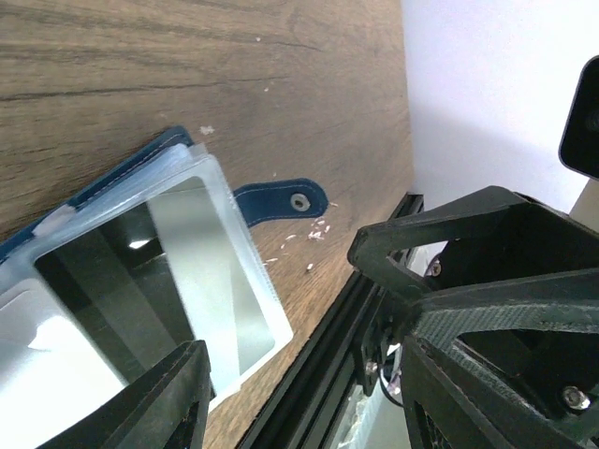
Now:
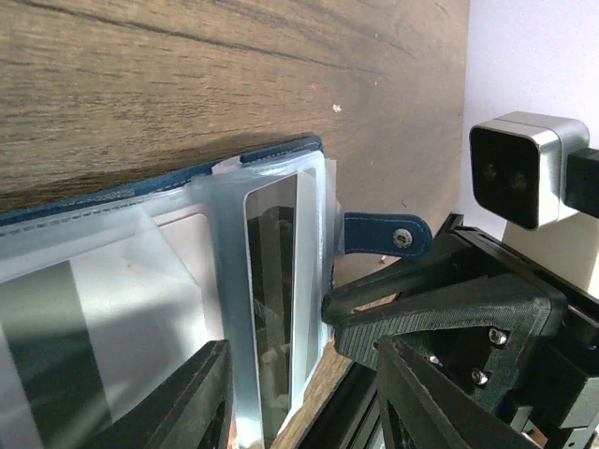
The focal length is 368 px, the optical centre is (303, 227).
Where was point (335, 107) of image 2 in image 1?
[204, 129]
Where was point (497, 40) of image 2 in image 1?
[432, 14]
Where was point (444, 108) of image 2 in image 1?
[377, 94]
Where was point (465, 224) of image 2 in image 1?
[425, 203]
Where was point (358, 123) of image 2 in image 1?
[245, 137]
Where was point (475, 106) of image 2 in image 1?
[420, 84]
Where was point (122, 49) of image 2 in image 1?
out of view
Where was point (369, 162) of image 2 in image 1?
[270, 174]
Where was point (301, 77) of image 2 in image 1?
[141, 108]
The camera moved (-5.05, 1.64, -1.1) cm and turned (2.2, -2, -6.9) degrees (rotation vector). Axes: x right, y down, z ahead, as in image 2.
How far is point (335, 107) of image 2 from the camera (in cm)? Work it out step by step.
Match in image 1: (204, 129)
Lens distortion: small
Corrected for the turn = (204, 129) rotated by (-2.2, 2, 6.9) degrees = (230, 135)
Parallax in x = 230 - 335 = -105 px
Pixels from centre = 230 - 303 = -73 px
Depth = (focal length * move right - pixels from centre * move ahead) / parallax = (368 * (-5.05) - (-73) * (-1.1)) / (-105) = (-1858.4 - 80.3) / (-105) = -1938.7 / (-105) = 18.5 cm
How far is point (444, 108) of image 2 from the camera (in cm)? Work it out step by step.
Match in image 1: (377, 94)
Lens distortion: small
Corrected for the turn = (377, 94) rotated by (-2.2, 2, 6.9) degrees = (404, 119)
Parallax in x = 404 - 444 = -40 px
Pixels from centre = 404 - 303 = 101 px
Depth = (focal length * move right - pixels from centre * move ahead) / parallax = (368 * (-5.05) - 101 * (-1.1)) / (-40) = (-1858.4 - (-111.1)) / (-40) = -1747.3 / (-40) = 43.7 cm
